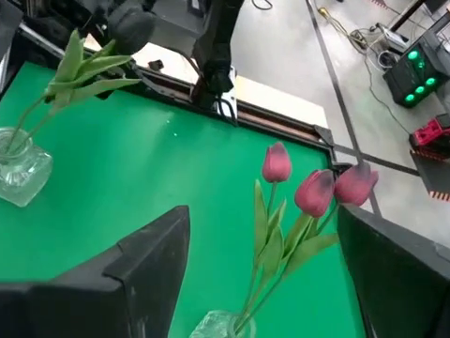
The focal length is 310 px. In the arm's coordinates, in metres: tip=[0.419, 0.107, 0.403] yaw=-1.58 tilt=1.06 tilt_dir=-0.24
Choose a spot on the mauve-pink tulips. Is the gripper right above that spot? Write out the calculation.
Mauve-pink tulips: at (316, 188)
Spot straight below the gripper: below the image
Error right in the image ~ 0.123 m
Error up in the image ~ 0.114 m
Image right, in the arm's axes = (cos(yaw), sin(yaw)) = (cos(-1.58), sin(-1.58)) = (-0.009, -1.000)
Image up, in the arm's axes = (-sin(yaw), cos(yaw)) = (1.000, -0.009)
Move = error right * image right + error up * image up = 0.123 * (-0.009, -1.000) + 0.114 * (1.000, -0.009) = (0.113, -0.124) m
Goal = tip + move = (0.419, 0.107) + (0.113, -0.124) = (0.532, -0.017) m
Distance to move = sqrt(0.113**2 + (-0.124)**2) = 0.168 m
Lined up (within 0.02 m)? 0.168 >= 0.02, so no
